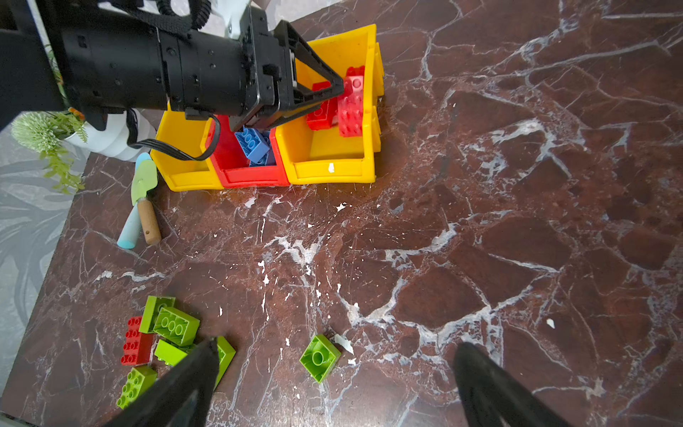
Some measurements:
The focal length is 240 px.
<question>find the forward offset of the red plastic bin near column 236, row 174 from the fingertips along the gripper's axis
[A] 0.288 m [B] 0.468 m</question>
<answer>[A]</answer>
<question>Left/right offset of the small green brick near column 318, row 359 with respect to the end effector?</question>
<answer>0.013 m left</answer>
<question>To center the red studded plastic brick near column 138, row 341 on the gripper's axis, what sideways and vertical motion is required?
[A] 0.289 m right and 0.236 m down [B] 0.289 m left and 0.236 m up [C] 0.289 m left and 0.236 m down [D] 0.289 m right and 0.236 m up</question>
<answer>[C]</answer>
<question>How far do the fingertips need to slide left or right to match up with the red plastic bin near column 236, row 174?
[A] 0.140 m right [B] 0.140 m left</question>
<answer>[B]</answer>
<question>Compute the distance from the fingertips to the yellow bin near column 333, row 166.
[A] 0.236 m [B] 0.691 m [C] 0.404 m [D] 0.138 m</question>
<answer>[A]</answer>
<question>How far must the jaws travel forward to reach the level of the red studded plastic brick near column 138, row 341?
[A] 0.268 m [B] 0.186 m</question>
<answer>[B]</answer>
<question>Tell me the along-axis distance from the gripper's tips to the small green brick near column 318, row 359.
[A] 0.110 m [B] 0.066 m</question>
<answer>[A]</answer>
